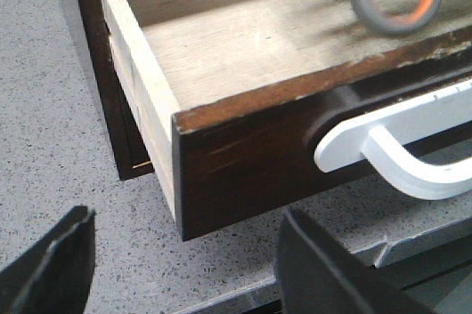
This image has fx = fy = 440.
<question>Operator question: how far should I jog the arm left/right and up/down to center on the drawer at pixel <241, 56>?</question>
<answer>3.6 cm right; 1.1 cm up</answer>
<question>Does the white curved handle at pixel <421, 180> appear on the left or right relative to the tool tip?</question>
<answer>right</answer>
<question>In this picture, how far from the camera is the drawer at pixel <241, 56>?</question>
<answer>about 26.6 cm</answer>
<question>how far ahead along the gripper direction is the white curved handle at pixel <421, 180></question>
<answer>about 4.1 cm</answer>
